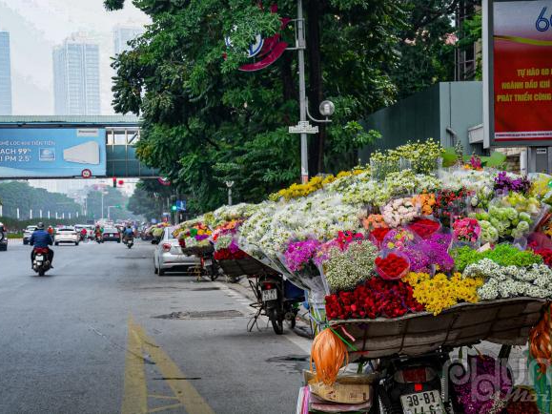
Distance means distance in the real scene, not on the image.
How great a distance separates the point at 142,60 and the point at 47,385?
18.8m

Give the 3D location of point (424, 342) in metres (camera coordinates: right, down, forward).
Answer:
(0.85, 0.78, 5.33)

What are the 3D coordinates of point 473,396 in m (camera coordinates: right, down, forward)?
(1.23, 1.18, 5.77)

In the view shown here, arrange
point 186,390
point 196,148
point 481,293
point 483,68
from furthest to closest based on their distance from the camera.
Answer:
1. point 196,148
2. point 483,68
3. point 186,390
4. point 481,293

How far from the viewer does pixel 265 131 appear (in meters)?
26.3

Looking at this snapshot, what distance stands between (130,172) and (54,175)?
9581 millimetres

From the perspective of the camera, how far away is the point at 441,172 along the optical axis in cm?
613

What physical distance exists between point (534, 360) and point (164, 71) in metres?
23.3

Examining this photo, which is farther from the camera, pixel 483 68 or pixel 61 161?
pixel 61 161

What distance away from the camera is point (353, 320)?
5.08 m

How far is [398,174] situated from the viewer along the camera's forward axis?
6003 millimetres

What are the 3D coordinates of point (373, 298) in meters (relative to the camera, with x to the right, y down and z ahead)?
(0.54, 0.51, 5.16)

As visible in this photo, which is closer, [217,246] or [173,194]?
[217,246]

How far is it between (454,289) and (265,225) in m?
3.15

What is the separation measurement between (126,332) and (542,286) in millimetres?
9505

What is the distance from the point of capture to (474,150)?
24.3 m

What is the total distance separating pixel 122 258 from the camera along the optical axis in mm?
44268

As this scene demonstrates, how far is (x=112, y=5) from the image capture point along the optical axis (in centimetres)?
2697

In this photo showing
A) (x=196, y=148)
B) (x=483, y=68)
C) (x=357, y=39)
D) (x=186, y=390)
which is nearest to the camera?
(x=186, y=390)

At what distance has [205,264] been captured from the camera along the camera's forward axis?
93.5 feet

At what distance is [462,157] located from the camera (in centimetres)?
661

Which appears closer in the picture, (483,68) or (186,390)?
(186,390)

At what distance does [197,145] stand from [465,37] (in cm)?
1136
